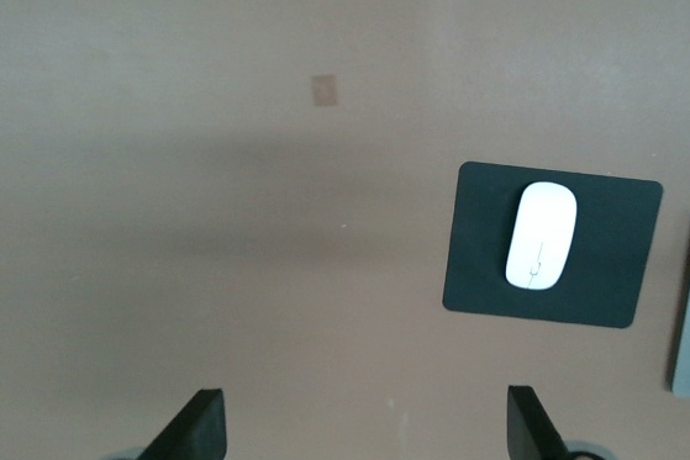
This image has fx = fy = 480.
Input: Give the up/down error between the gripper's forward axis and the mouse at pixel 544,227, measured in the wrist camera view. Measure in cm.
Output: 2.2 cm up
Input: left or right to line up w/ the mouse at pixel 544,227?
Output: right
Input: distance from camera to the mouse at pixel 544,227? Measure in cm.
Output: ~47.4 cm
